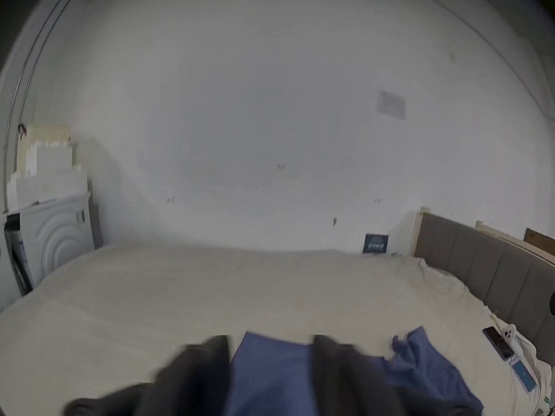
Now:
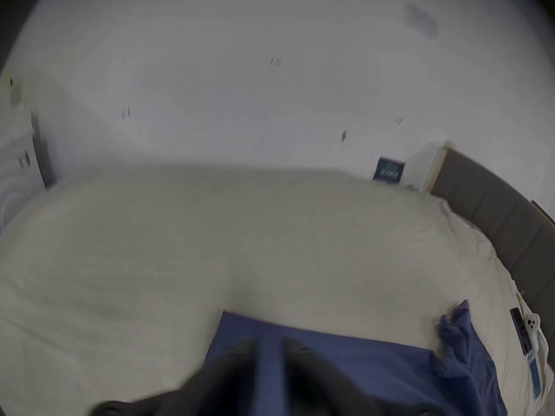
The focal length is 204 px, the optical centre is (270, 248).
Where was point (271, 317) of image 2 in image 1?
[275, 333]
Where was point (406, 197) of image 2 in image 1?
[387, 262]
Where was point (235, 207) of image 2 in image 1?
[254, 277]
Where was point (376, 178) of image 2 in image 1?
[365, 251]
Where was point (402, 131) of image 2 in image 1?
[381, 209]
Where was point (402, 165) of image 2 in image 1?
[386, 237]
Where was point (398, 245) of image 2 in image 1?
[368, 297]
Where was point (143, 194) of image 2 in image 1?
[189, 265]
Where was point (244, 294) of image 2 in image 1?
[260, 322]
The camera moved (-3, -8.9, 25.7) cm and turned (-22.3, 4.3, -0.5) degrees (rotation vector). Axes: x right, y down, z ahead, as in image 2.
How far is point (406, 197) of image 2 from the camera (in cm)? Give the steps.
In image 1: (387, 262)
Lens distortion: too large to triangulate
Depth ≈ 76.3 cm
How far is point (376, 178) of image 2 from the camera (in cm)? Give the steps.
In image 1: (365, 251)
Lens distortion: too large to triangulate
Depth ≈ 93.3 cm
